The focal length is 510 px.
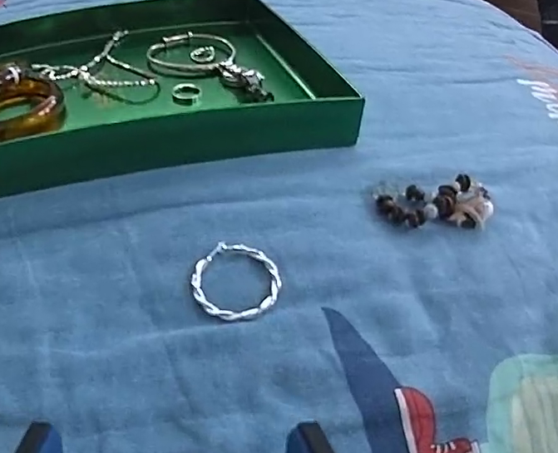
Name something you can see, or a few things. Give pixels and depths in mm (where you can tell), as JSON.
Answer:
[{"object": "silver chain", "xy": [107, 71]}, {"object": "green tray", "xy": [116, 155], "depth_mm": 267}, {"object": "twisted silver hoop", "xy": [235, 313]}, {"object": "beaded bracelet", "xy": [432, 204]}]

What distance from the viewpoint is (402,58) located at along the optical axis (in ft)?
1.475

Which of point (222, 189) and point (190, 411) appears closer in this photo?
point (190, 411)

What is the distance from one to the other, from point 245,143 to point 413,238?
108mm

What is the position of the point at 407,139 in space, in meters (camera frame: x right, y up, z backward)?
(0.088, 0.060, -0.339)

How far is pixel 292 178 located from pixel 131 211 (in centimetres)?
9.1

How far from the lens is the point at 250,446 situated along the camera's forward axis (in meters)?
0.176

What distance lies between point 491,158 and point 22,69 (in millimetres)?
337

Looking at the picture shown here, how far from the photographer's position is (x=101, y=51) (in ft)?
1.305

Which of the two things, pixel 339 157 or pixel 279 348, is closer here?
pixel 279 348

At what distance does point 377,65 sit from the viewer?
1.409 ft

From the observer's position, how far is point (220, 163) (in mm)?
290

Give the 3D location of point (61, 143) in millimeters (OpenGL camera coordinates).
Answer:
(-113, 47, -250)

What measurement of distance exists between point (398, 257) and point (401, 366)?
2.49 inches

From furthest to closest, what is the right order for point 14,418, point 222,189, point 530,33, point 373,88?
1. point 530,33
2. point 373,88
3. point 222,189
4. point 14,418

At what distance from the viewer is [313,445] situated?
102 mm

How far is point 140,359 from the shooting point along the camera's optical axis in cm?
19.6

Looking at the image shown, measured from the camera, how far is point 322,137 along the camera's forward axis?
31.0cm
